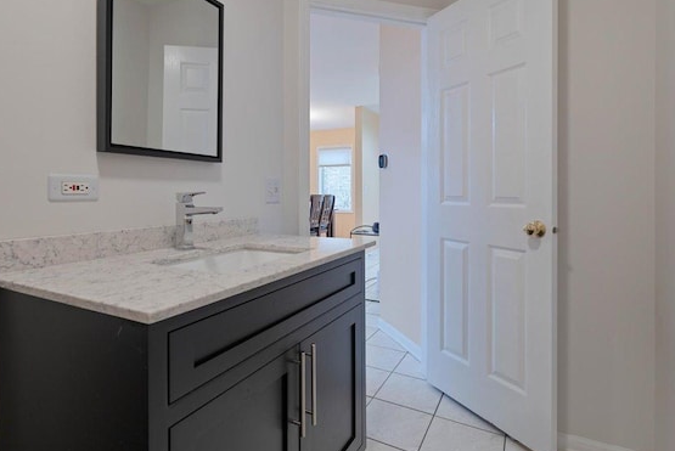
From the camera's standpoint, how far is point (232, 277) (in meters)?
0.84

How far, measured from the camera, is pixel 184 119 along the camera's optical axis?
1.37 meters

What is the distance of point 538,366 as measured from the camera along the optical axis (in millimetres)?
1592

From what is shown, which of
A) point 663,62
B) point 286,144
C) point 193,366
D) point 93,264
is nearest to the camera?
point 193,366

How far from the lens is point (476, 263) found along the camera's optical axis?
1.85 metres

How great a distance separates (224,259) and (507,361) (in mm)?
1293

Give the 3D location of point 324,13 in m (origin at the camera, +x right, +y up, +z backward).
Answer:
(-0.07, 1.10, -1.95)

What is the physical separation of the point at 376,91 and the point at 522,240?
4551 mm

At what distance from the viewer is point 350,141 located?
7964 millimetres

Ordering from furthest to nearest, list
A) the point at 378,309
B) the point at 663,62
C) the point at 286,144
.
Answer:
the point at 378,309, the point at 286,144, the point at 663,62

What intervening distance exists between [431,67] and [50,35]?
1.69 metres

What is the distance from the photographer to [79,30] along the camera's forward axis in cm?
103

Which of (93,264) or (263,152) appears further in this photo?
(263,152)

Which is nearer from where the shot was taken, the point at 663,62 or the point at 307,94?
the point at 663,62

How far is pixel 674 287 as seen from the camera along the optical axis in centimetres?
136

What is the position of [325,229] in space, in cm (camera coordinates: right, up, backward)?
(-25, -7, -744)

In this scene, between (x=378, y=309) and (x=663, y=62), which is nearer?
(x=663, y=62)

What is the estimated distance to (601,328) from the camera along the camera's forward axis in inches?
63.1

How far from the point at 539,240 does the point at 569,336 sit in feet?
1.44

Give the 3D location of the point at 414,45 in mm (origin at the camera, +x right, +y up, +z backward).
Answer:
(502, 1188, -2506)

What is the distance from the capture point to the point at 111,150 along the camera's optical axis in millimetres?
1099

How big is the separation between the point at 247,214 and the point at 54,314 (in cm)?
97

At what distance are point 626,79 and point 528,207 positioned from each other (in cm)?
60
